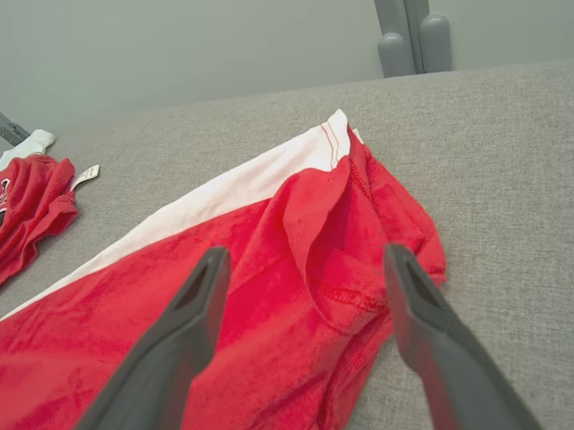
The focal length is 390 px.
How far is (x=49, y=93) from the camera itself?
0.867 meters

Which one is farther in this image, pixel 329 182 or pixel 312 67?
pixel 312 67

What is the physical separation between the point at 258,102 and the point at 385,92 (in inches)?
4.56

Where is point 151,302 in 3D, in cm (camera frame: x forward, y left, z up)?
(21.5, 7.5, -4.9)

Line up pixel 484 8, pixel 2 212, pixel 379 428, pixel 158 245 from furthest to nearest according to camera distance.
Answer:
pixel 484 8 → pixel 2 212 → pixel 158 245 → pixel 379 428

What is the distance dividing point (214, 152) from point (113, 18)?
490 mm

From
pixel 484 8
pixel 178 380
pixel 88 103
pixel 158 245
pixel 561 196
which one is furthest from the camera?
pixel 88 103

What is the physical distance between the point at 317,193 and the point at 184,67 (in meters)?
0.586

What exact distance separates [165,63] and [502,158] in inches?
25.18

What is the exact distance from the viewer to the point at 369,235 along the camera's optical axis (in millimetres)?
190

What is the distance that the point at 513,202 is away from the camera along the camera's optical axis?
19.8 cm

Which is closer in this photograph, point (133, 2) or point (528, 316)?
point (528, 316)

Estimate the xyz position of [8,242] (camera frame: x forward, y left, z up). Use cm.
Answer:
(32.9, 23.7, -2.3)

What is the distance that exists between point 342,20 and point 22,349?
1.760ft

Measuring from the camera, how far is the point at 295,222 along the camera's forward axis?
20.4 cm

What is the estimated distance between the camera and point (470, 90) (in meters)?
0.264

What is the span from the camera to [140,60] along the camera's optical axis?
71.5 centimetres

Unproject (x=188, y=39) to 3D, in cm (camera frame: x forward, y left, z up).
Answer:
(65.0, 16.2, 29.0)

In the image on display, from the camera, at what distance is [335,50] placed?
0.594 metres

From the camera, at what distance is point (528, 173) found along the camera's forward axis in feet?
0.676

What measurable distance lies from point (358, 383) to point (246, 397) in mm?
50

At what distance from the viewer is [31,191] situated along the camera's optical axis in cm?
35.4

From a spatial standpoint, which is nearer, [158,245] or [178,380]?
[178,380]
